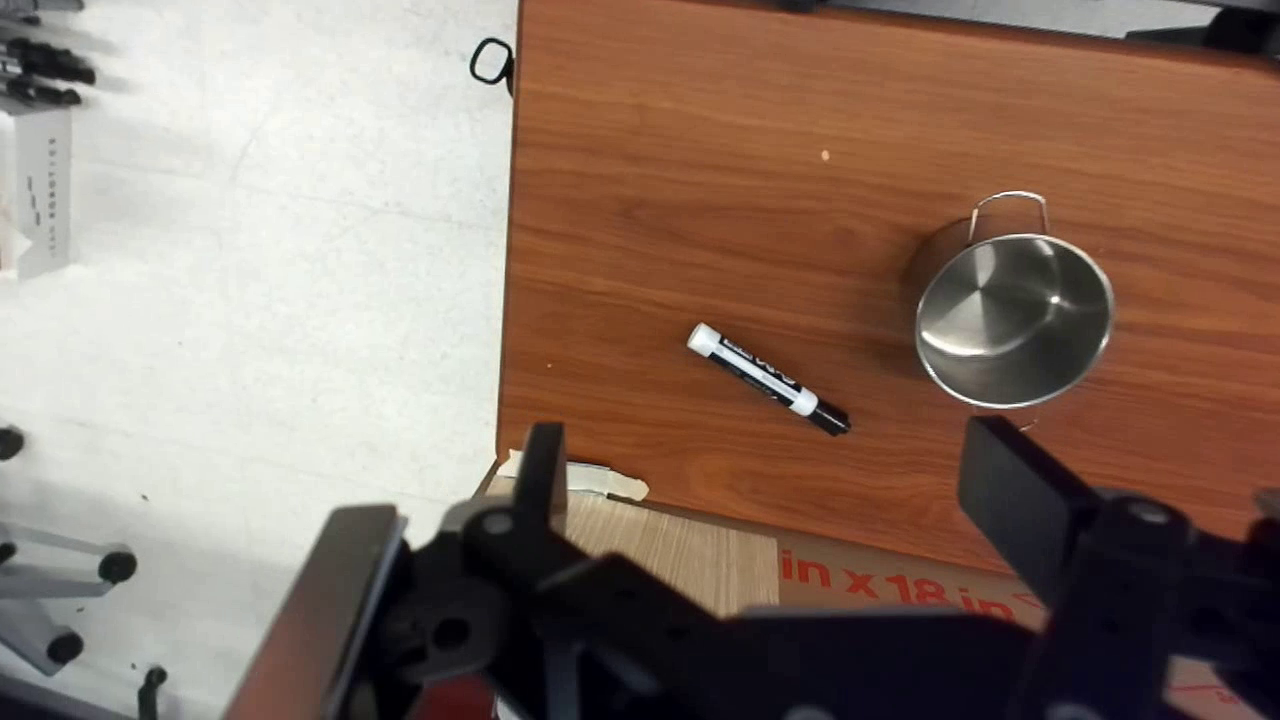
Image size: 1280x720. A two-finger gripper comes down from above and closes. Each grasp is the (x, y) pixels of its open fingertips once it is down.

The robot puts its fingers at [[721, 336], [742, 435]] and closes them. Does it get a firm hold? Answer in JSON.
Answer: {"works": false, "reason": "finger_hits_object"}

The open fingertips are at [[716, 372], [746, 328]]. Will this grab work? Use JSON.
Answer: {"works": true}

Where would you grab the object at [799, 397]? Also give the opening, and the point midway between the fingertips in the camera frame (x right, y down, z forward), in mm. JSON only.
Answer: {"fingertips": [[755, 395], [787, 354]], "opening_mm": 37, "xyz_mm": [88, 9, 491]}

